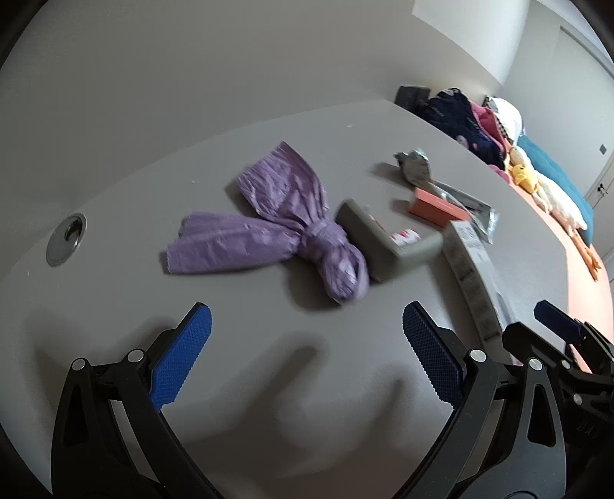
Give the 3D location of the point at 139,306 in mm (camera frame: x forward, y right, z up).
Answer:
(130, -118, -43)

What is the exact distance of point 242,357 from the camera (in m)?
0.126

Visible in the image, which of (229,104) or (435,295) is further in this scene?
(229,104)

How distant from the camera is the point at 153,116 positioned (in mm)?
177

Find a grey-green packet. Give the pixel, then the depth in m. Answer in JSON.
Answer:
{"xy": [380, 246], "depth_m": 0.146}

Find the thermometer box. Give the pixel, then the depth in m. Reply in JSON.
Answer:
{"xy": [476, 273], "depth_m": 0.154}

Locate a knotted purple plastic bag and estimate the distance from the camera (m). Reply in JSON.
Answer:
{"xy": [284, 227], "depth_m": 0.164}

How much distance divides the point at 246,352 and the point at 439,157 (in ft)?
1.155

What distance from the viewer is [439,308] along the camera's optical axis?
16.0cm

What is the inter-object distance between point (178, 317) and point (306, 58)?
32.6cm

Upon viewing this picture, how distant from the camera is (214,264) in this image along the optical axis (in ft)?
0.489

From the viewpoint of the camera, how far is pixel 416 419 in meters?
0.110

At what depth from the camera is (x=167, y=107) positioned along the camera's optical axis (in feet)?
0.595

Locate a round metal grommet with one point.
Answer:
(65, 240)

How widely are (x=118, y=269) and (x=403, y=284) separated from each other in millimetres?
223

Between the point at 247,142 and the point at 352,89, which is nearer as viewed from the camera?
the point at 247,142

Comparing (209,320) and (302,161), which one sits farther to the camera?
(302,161)

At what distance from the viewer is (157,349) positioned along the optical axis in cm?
6.8

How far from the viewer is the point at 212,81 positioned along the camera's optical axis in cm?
19.4

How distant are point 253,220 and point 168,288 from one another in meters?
0.078

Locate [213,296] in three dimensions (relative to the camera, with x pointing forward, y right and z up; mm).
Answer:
(145, -63, -34)
